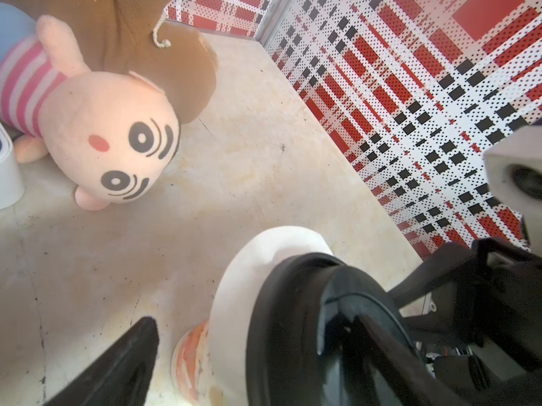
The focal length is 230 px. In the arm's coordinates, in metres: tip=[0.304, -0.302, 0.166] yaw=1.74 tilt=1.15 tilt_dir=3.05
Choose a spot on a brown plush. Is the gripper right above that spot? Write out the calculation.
Brown plush: at (111, 19)
Where the gripper would land: (253, 327)
Error right in the picture ≈ -0.126 m
Error up in the picture ≈ 0.248 m
Picture right, in the arm's axes = (cos(yaw), sin(yaw)) = (cos(1.74), sin(1.74)) = (-0.168, 0.986)
Picture up, in the arm's axes = (-sin(yaw), cos(yaw)) = (-0.986, -0.168)
Move = error right * picture right + error up * picture up = -0.126 * (-0.168, 0.986) + 0.248 * (-0.986, -0.168) = (-0.223, -0.166) m
New position = tip + move = (0.304, -0.302) + (-0.223, -0.166) = (0.081, -0.468) m
Length of the move = sqrt((-0.223)^2 + (-0.166)^2) = 0.278 m
Lined up (within 0.02 m)? 0.278 >= 0.02, so no
